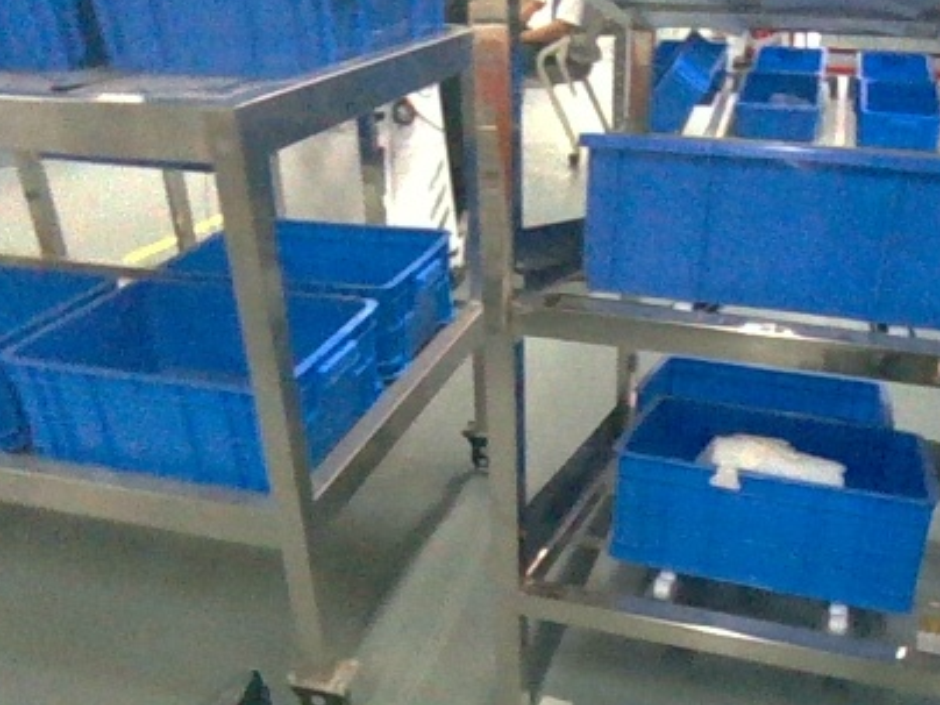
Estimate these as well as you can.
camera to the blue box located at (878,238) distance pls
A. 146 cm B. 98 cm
B. 98 cm
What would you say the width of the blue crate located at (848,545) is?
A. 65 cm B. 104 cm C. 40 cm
C. 40 cm
